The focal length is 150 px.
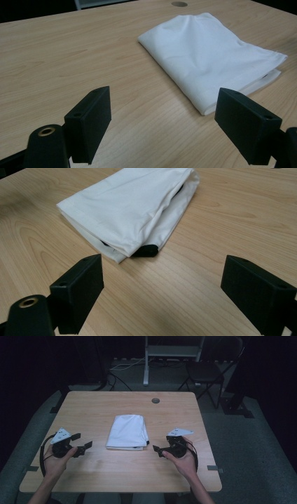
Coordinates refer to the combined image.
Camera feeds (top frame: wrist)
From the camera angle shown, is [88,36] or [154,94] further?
[88,36]

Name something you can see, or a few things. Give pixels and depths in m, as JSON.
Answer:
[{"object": "cloth", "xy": [210, 59], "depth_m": 0.237}]

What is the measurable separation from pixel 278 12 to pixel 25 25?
0.675m

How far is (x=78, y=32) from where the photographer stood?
322 mm

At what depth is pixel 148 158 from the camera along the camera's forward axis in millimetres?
151

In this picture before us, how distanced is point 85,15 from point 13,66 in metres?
0.212

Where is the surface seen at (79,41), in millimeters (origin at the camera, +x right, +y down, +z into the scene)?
(-135, -84, 297)

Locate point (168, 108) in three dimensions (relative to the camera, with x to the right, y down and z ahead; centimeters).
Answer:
(2.5, 3.0, 19.4)

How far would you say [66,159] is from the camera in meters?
0.049

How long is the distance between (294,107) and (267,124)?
200mm

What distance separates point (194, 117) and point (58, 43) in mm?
278

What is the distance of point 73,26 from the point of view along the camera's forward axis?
341mm

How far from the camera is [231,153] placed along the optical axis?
156mm

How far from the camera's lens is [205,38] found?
0.267 meters

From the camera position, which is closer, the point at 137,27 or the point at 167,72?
the point at 167,72

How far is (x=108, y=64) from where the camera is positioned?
25.0 centimetres

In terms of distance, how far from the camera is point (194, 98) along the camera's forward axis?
0.188 meters

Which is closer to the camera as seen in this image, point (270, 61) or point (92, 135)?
point (92, 135)
